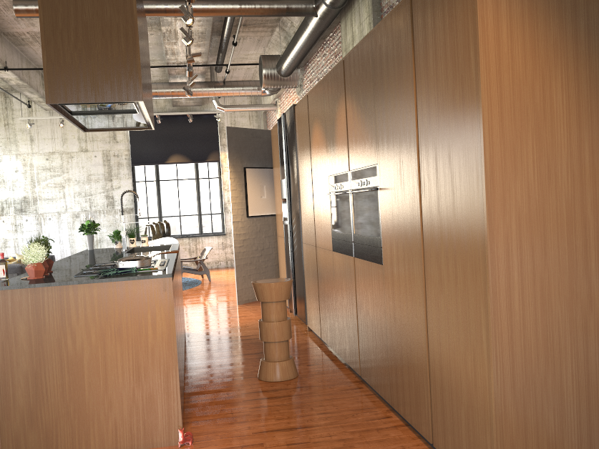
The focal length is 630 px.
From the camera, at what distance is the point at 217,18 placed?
11941mm

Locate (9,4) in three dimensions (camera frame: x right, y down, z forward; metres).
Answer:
(-4.78, -3.63, 10.56)

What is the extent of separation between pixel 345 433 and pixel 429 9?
297 cm

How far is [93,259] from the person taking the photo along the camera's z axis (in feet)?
21.3

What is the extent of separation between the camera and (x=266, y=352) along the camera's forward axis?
6223mm

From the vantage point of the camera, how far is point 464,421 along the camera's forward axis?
3.62 m

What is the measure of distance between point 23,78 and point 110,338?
10919 millimetres

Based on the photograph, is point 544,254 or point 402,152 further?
point 402,152

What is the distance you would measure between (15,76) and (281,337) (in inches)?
390

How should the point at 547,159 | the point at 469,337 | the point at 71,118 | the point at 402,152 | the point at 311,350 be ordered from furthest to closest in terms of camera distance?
the point at 311,350
the point at 71,118
the point at 402,152
the point at 469,337
the point at 547,159

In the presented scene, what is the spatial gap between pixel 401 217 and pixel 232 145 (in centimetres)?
702

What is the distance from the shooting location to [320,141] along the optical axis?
698 cm

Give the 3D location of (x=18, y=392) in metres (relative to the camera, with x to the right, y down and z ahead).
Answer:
(-1.96, 1.17, 4.40)

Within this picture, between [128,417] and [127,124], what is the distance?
8.75 ft

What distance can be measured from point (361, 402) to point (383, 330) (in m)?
0.72

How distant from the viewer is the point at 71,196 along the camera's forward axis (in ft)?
57.8

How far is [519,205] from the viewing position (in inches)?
127

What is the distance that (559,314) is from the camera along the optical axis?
3286 millimetres

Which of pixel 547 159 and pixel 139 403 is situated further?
pixel 139 403

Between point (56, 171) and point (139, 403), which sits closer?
point (139, 403)

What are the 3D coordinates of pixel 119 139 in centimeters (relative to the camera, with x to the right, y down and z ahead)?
(-502, -237, 1780)

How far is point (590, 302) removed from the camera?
10.9 feet

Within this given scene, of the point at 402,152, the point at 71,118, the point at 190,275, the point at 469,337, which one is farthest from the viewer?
the point at 190,275
